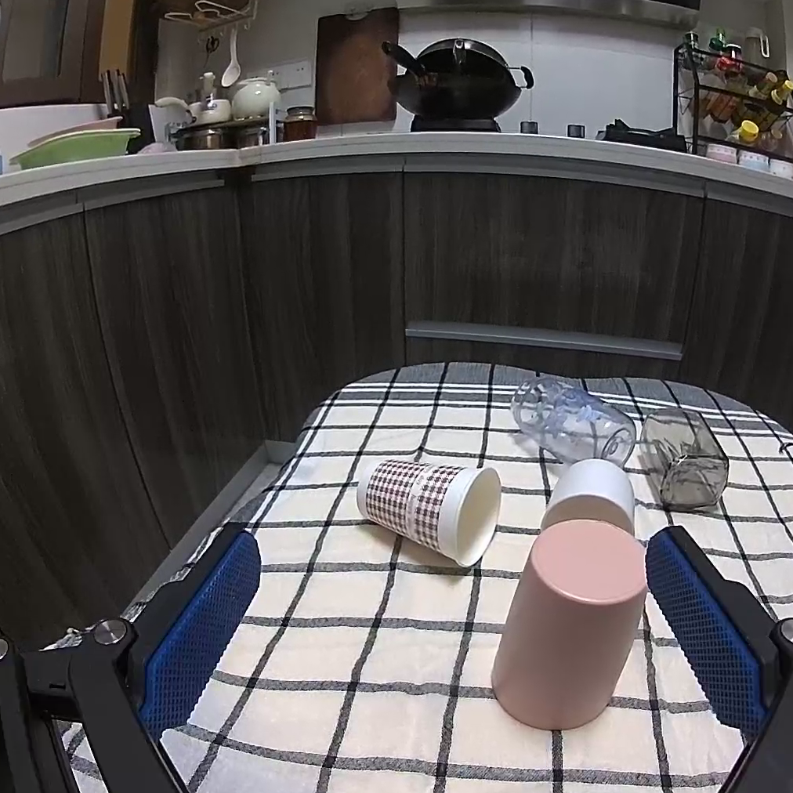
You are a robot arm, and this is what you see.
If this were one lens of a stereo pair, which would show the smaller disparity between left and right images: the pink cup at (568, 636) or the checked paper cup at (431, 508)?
The checked paper cup.
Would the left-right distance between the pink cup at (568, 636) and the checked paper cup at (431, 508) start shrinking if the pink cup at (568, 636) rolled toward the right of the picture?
No.
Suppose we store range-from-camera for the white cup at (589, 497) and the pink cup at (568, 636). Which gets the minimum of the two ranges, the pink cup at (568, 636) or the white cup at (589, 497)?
The pink cup.
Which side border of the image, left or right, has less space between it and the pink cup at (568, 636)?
Right.
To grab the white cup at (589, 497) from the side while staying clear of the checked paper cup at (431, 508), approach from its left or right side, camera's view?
Right.
